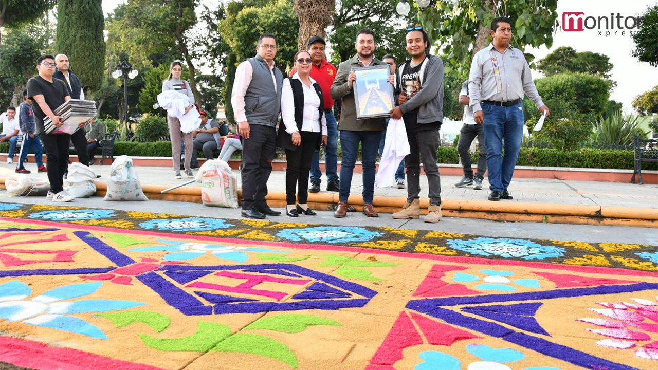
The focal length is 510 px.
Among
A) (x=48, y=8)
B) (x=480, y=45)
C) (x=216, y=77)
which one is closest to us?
(x=480, y=45)

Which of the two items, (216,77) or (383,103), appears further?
(216,77)

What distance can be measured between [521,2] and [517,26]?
0.41 meters

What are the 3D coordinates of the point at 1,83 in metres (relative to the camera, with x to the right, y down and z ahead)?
(-24.03, -7.45, 37.69)

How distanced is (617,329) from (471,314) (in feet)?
1.83

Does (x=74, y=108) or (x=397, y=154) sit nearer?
(x=397, y=154)

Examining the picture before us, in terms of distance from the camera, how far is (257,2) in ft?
98.2

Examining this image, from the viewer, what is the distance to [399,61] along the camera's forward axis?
26.3 meters

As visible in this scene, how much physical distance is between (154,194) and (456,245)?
4.18 m

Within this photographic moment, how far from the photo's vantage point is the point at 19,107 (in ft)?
31.3

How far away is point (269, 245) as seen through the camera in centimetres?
362

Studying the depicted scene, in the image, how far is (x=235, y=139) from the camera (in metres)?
8.97

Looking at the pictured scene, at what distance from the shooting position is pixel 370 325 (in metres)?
2.05

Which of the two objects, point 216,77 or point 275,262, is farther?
point 216,77

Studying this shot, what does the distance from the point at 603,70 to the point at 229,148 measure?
5457 centimetres

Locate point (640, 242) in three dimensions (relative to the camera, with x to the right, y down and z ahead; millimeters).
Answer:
(2367, 435, 3902)

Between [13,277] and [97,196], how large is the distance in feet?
13.6

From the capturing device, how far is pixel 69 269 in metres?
2.85

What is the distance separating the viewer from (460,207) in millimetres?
5137

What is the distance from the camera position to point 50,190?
20.2 ft

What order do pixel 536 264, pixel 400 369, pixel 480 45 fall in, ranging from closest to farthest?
pixel 400 369
pixel 536 264
pixel 480 45

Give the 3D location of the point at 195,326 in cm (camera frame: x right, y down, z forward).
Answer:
(-52, 55, 200)

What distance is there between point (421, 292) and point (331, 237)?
5.08 ft
